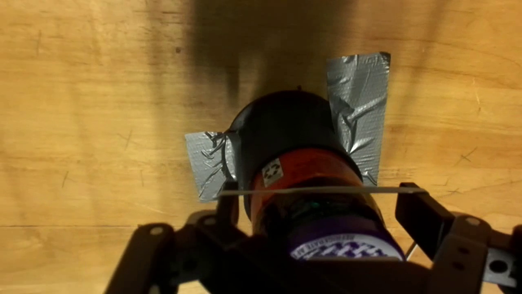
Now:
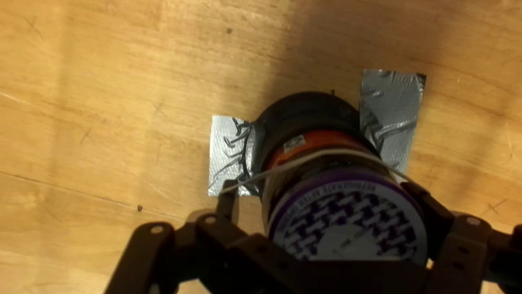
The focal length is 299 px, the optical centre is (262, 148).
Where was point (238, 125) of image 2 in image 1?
[212, 138]
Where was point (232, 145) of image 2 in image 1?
[211, 157]
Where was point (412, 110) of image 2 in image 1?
[381, 88]
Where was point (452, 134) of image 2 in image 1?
[422, 102]
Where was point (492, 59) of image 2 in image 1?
[456, 21]
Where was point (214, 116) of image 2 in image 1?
[187, 135]
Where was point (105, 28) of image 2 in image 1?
[44, 74]
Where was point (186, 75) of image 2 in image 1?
[146, 103]
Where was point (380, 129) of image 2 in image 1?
[352, 112]
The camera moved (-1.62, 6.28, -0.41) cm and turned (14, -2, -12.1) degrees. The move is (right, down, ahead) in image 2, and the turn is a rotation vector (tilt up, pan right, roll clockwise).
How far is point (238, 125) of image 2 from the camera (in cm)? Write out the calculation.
In image 1: (212, 138)
Lens distortion: small
Without the rotation = (212, 138) rotated by (-14, 2, 12.1) degrees = (217, 202)
Disparity in y = 202 - 125 = 77 px
Pixels from centre = 202 - 148 = 54 px
Depth = (focal length * move down - pixels from centre * move ahead) / disparity = (299 * 6.28 - 54 * (-0.41)) / 77 = (1877.72 - (-22.14)) / 77 = 1899.86 / 77 = 24.7 cm
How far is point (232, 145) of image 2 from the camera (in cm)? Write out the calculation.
In image 1: (211, 157)
Lens distortion: small
Without the rotation = (211, 157) rotated by (-14, 2, 12.1) degrees = (211, 221)
Disparity in y = 221 - 145 = 76 px
Pixels from centre = 221 - 148 = 73 px
Depth = (focal length * move down - pixels from centre * move ahead) / disparity = (299 * 6.28 - 73 * (-0.41)) / 76 = (1877.72 - (-29.93)) / 76 = 1907.65 / 76 = 25.1 cm
